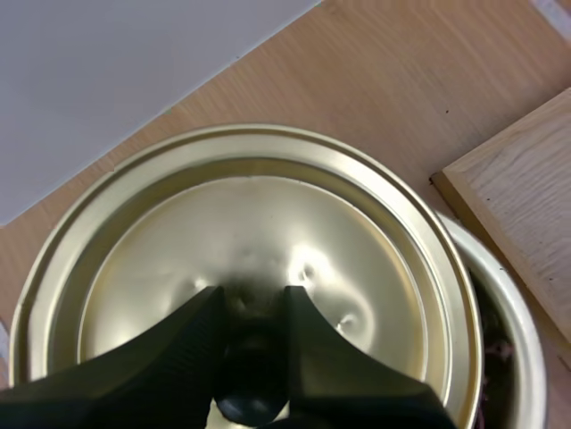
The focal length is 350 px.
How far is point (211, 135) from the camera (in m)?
0.136
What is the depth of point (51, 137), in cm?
26.3
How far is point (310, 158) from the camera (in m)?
0.136
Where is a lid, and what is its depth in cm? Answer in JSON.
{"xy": [254, 210], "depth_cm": 14.2}
